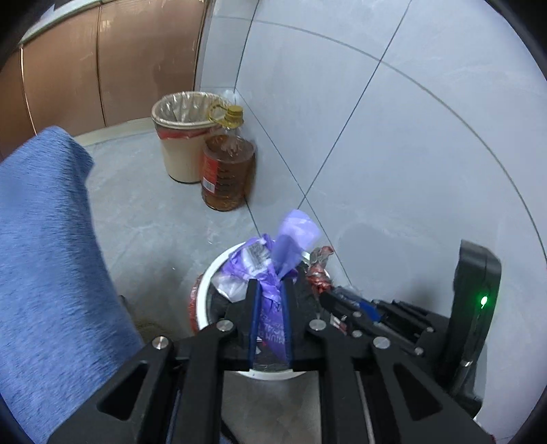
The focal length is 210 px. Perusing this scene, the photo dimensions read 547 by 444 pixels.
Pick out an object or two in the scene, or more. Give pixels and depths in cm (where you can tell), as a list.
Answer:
- blue cloth-covered table (41, 239)
- white-rimmed trash bin (205, 283): 31.3 cm
- crumpled purple wrapper (273, 252): 13.2 cm
- beige lined bin (181, 137): 53.9 cm

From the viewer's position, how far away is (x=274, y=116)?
1.537 feet

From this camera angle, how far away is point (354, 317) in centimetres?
14.7

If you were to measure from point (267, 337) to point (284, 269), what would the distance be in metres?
0.043

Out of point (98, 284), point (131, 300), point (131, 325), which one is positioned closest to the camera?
point (98, 284)

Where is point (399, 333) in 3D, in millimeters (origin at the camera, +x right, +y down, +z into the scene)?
(117, 94, 146)

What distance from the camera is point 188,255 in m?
0.600

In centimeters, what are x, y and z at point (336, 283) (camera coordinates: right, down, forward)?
(12.8, 10.3, 37.8)

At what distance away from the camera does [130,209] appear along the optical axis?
2.028 feet

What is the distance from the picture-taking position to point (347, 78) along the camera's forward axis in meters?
0.244

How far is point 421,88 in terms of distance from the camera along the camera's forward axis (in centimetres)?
15.0

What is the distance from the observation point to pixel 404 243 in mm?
231

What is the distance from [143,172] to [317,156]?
704 mm

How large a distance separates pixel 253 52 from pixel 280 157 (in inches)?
15.95

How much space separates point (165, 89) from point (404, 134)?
95.6 centimetres

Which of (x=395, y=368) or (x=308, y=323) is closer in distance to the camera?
(x=395, y=368)

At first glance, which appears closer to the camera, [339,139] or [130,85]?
[339,139]

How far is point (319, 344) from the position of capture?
71 millimetres
